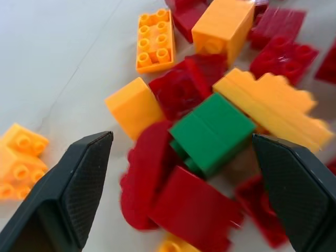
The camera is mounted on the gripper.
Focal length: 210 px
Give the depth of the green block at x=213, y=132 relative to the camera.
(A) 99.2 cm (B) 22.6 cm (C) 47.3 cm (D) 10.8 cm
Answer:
D
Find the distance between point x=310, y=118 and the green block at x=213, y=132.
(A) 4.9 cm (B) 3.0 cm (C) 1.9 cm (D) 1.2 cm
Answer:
A
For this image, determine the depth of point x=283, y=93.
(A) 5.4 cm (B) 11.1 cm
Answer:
B
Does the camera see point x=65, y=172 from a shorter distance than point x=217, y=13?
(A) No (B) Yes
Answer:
B
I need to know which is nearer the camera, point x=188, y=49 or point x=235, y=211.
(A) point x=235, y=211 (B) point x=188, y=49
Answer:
A
